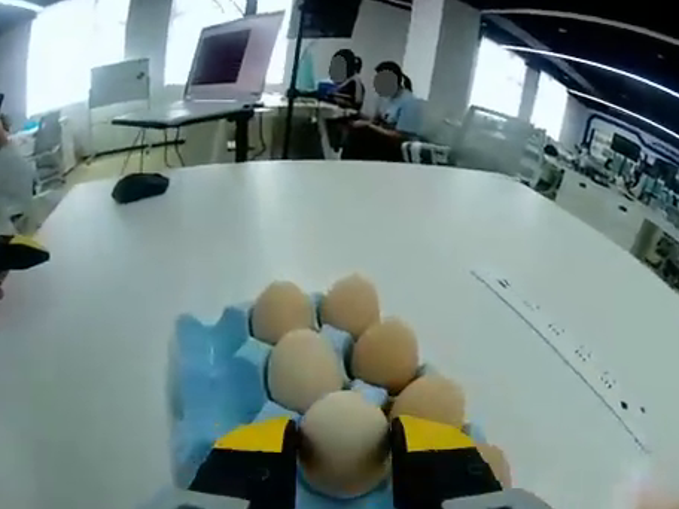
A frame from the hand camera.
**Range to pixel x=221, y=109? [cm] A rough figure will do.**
59 centimetres

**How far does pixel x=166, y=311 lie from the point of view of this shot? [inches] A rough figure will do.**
9 inches

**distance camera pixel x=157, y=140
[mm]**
3643 millimetres

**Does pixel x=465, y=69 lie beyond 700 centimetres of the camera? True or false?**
false

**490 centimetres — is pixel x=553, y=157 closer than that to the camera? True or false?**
true

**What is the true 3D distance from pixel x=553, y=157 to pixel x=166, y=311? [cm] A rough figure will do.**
312 centimetres

